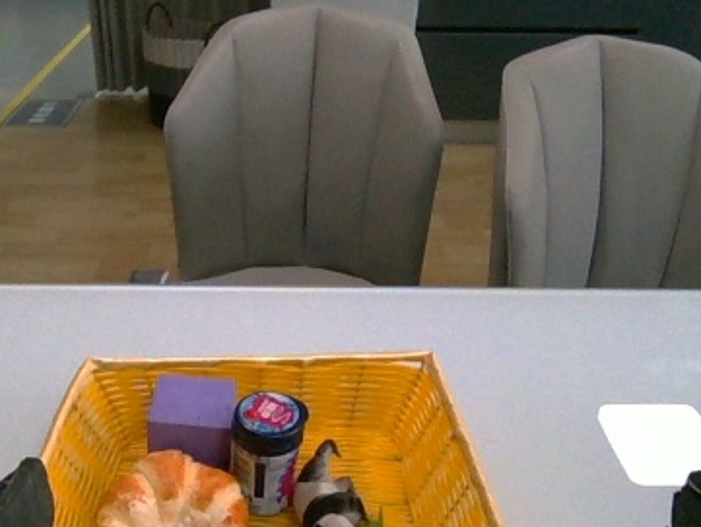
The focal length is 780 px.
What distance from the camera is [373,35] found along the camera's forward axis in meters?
1.185

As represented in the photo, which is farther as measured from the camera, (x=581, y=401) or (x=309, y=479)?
(x=581, y=401)

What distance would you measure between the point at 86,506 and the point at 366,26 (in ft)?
2.886

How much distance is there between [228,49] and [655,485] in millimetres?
887

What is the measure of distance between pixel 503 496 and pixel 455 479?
3.05 inches

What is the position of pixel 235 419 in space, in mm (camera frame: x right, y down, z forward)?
(-75, 102, 499)

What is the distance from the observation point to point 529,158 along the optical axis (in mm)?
1086

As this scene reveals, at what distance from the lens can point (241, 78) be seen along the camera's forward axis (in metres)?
1.223

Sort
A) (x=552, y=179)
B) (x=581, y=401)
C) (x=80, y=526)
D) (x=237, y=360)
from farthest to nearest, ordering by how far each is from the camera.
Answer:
(x=552, y=179)
(x=581, y=401)
(x=237, y=360)
(x=80, y=526)

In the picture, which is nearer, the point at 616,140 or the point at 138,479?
the point at 138,479

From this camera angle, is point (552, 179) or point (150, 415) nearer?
point (150, 415)

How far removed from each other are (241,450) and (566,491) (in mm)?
252

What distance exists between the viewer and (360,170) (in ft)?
4.151

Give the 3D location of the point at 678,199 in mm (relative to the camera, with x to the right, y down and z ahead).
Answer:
(475, -91, 1177)

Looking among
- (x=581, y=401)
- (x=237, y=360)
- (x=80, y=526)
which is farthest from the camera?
(x=581, y=401)

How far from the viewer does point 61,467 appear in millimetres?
491

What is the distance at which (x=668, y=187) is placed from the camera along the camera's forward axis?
3.829 ft

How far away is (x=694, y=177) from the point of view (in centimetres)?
116.0

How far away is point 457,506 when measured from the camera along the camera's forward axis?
501 mm

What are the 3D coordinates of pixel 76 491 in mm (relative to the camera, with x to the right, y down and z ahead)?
(-184, 153, 498)

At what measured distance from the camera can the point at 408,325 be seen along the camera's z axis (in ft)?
2.601

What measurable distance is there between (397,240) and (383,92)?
0.768ft

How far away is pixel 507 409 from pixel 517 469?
7.9 cm
